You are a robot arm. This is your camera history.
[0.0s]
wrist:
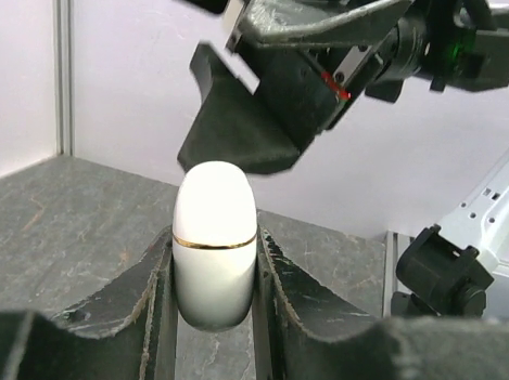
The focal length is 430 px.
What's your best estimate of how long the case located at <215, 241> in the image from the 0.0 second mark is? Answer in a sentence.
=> I make the case located at <215, 241> in the image from the 0.0 second mark about 46 mm.
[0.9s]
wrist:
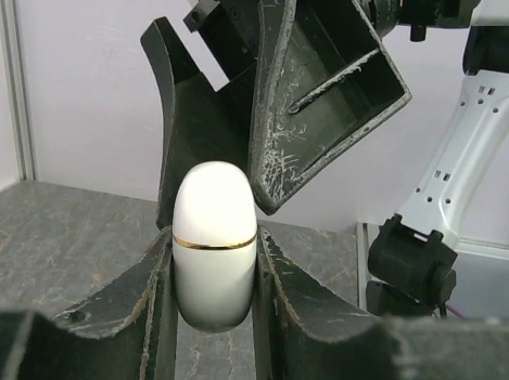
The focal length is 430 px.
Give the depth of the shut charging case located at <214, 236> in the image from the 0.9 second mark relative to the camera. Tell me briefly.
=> Looks like 104 mm.
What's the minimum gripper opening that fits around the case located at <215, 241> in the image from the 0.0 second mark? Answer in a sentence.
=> I'd say 22 mm.
